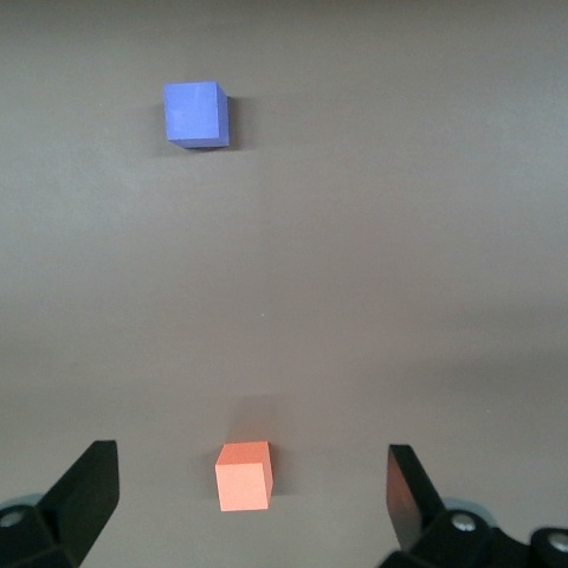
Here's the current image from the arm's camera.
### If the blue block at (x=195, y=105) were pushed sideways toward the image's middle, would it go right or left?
Right.

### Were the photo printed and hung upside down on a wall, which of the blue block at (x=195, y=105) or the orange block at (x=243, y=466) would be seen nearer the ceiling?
The orange block.

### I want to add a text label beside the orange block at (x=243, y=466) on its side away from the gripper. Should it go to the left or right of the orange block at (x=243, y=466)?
Left.

